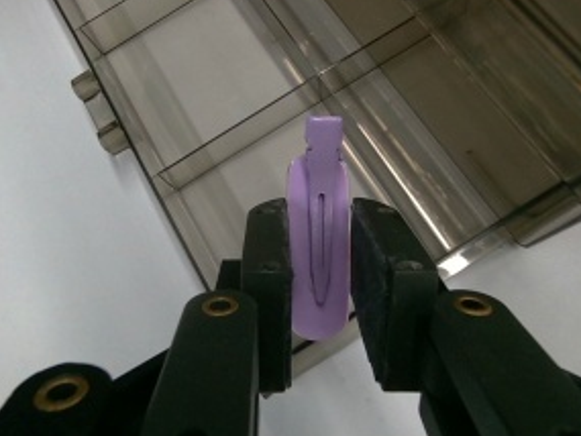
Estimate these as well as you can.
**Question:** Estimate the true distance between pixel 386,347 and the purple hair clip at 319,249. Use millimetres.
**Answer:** 26 millimeters

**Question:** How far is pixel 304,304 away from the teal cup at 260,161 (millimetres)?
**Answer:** Not in view

